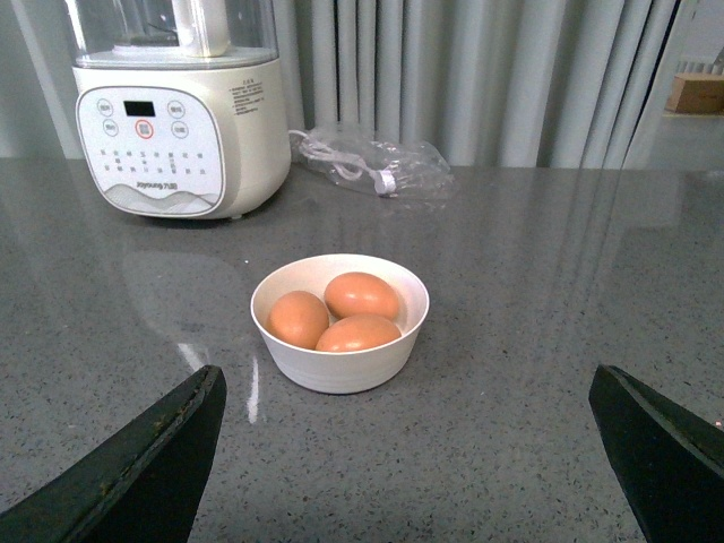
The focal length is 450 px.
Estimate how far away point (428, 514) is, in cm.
21.9
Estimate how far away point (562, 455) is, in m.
0.247
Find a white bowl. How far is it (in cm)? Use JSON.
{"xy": [360, 370], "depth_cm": 26.6}
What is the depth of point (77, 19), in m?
0.432
